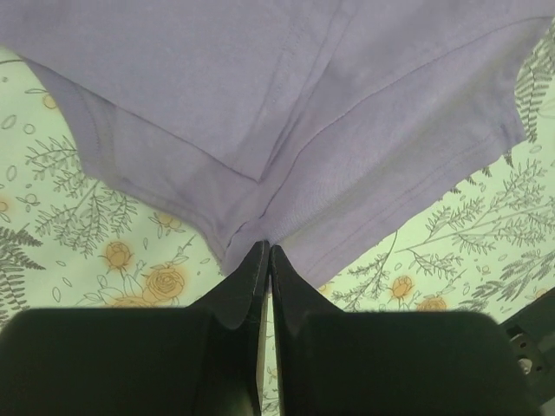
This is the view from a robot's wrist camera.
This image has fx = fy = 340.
[INFO] 3D dist the surface at [460, 146] to the surface at [341, 288] (cm): 13.6
[INFO] foreground pick, the surface at [477, 347] vs the surface at [352, 156]: surface at [477, 347]
[INFO] the surface at [375, 276] distance from lens (cm): 27.0
[INFO] direct distance the surface at [16, 204]–the surface at [477, 347] (cm): 26.5
[INFO] the surface at [383, 78] / the surface at [375, 276] distance (cm): 14.8
[INFO] the surface at [460, 146] depth from viewpoint (cm): 23.5
[INFO] the surface at [341, 288] or the surface at [383, 78] in front: surface at [383, 78]
[INFO] the surface at [16, 204] distance from viewpoint (cm): 21.9
